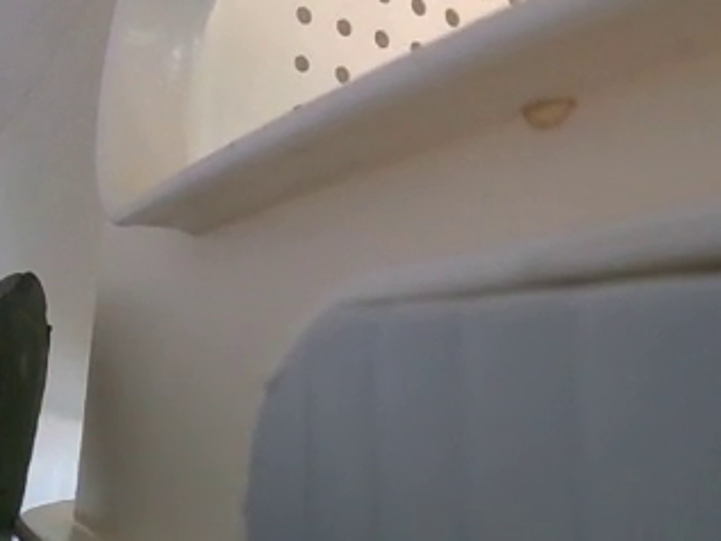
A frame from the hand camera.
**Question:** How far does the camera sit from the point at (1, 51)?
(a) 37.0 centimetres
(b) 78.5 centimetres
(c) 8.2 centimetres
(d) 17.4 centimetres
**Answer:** d

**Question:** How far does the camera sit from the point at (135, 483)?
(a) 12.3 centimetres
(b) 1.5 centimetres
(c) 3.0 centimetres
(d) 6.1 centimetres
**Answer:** a

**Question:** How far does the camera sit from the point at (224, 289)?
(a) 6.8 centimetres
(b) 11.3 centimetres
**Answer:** b

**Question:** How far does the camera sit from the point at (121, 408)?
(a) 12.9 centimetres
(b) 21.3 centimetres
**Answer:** a

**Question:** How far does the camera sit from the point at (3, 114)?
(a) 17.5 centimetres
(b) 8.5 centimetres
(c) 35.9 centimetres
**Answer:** a

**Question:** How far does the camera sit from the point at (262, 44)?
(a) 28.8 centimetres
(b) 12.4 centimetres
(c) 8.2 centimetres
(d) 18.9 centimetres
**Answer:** d

